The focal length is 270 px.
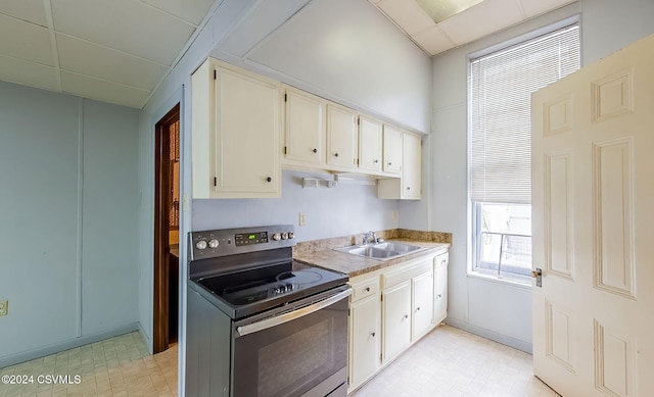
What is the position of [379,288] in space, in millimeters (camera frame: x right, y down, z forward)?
(405, 692, 2055)

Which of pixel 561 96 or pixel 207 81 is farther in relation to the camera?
pixel 561 96

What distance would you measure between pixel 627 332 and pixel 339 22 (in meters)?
2.62

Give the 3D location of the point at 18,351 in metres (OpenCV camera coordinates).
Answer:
(-2.67, 1.33, 2.31)

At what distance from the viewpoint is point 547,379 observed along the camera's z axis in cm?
203

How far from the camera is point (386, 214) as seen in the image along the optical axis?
10.7 ft

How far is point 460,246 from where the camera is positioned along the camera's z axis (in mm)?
2967

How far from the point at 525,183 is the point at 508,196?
0.63 feet

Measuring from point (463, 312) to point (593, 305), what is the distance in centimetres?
140

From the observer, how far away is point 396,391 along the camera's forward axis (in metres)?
1.98

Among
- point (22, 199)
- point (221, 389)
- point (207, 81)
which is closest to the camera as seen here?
point (221, 389)

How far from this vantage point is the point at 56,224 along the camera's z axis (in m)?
2.50

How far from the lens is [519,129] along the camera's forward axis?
2.62m

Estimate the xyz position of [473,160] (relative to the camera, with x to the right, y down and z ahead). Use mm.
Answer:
(1610, -415, 2932)

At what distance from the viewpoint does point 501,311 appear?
8.74ft

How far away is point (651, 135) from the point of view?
1385 millimetres

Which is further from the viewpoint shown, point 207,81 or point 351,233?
point 351,233

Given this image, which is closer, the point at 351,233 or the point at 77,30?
the point at 77,30

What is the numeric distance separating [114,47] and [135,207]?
69.6 inches

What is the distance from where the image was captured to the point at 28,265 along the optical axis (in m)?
2.37

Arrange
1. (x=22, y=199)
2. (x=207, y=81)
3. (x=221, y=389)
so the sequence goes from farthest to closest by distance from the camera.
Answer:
(x=22, y=199), (x=207, y=81), (x=221, y=389)

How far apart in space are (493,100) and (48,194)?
4.43 m

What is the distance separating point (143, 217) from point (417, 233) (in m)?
3.08
